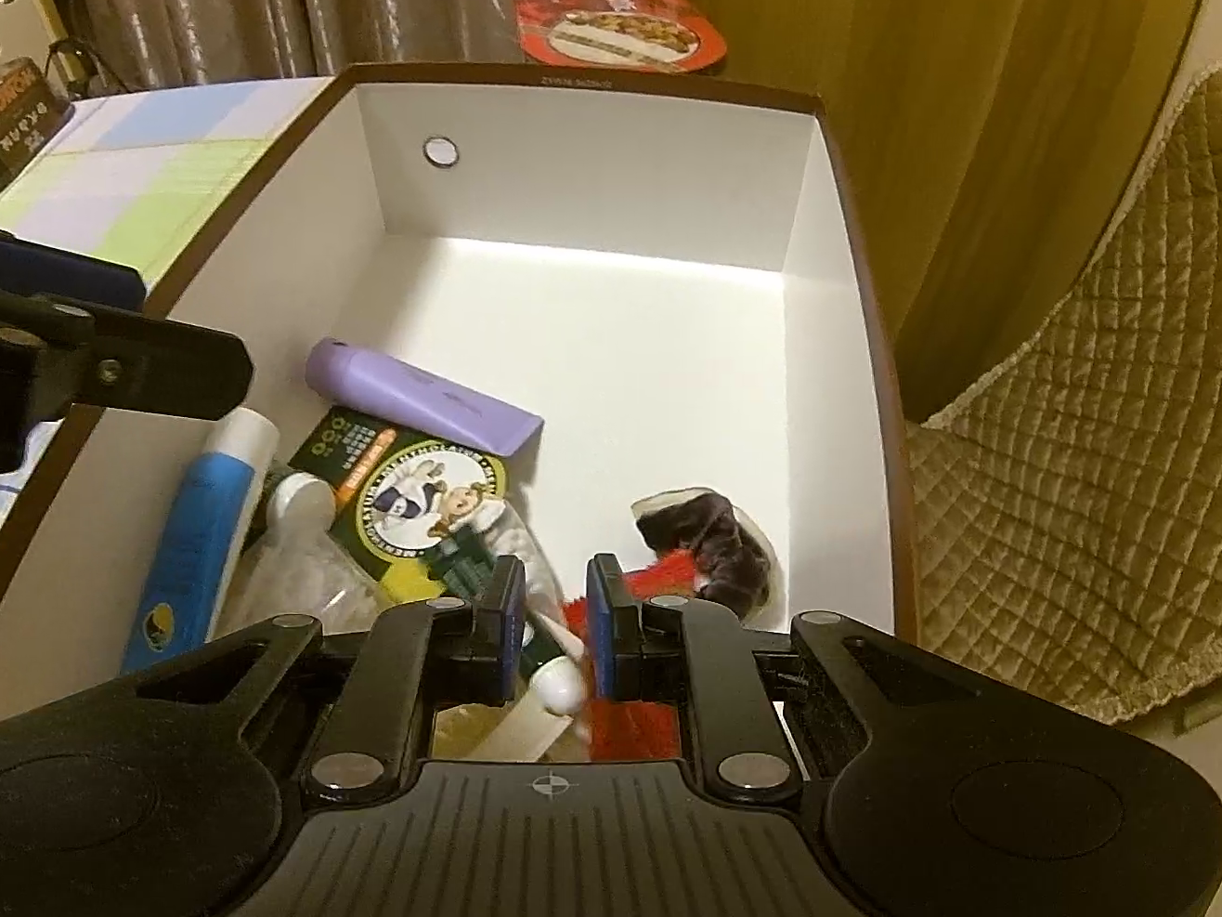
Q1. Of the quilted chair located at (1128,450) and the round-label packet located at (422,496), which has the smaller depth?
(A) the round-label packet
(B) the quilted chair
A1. A

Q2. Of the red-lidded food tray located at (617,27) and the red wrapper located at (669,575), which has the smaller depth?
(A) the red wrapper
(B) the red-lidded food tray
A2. A

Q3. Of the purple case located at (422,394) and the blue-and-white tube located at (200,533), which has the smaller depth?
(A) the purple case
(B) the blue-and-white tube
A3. B

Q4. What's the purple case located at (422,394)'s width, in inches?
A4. 1.1 inches

